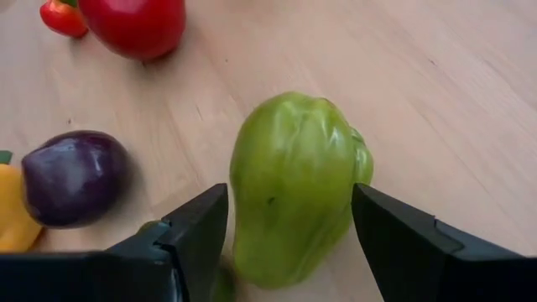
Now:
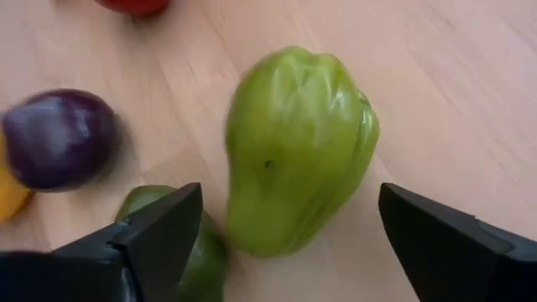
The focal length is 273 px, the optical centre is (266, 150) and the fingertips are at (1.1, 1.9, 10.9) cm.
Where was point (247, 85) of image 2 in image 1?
[250, 127]
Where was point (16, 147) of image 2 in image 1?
[35, 187]
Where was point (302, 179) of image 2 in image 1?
[303, 214]
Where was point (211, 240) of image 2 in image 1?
[221, 274]
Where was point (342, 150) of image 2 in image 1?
[339, 186]
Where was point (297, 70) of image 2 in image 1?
[295, 114]
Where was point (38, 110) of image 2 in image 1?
[56, 152]
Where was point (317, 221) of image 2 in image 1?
[319, 252]
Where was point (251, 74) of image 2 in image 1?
[253, 117]
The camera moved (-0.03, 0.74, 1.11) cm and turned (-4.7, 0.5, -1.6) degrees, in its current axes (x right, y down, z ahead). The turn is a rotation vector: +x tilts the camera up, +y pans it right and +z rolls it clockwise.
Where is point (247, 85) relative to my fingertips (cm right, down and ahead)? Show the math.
Match in image 1: (250, 127)
Lens distortion: small
With the camera's turn undone = (250, 127) rotated by (4.7, -0.5, 1.6) degrees = (248, 104)
Parallax in y = 104 - 85 = 19 px
Pixels from centre = 104 - 150 = -46 px
Depth = (focal length * move down - pixels from centre * move ahead) / parallax = (273 * 0.74 - (-46) * 1.11) / 19 = (202.02 - (-51.06)) / 19 = 253.08 / 19 = 13.3 cm
Right of the camera = (x - centre x) * depth / focal length = (247 - 266) * 13.3 / 273 = -0.9 cm
Down from the camera = (y - centre y) * depth / focal length = (85 - 150) * 13.3 / 273 = -3.2 cm
Offset = (right, down, depth) - fingertips = (-0.9, -3.2, 13.3) - (1.1, 1.9, 10.9) = (-2.0, -5.1, 2.4) cm
Would the fingertips close on that exact spot? no
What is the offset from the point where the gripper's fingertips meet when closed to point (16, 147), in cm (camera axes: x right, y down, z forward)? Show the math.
Match in image 1: (35, 187)
Lens distortion: small
With the camera's turn undone = (35, 187) rotated by (4.7, -0.5, 1.6) degrees = (32, 158)
Parallax in x = 32 - 16 = 16 px
Pixels from centre = 32 - 266 = -234 px
Depth = (focal length * move right - pixels from centre * move ahead) / parallax = (273 * (-0.03) - (-234) * 1.11) / 16 = (-8.19 - (-259.74)) / 16 = 251.55 / 16 = 15.7 cm
Right of the camera ~ -14.6 cm
Down from the camera ~ -0.2 cm
Offset = (right, down, depth) - fingertips = (-14.6, -0.2, 15.7) - (1.1, 1.9, 10.9) = (-15.7, -2.1, 4.8) cm
Would the fingertips close on that exact spot? no
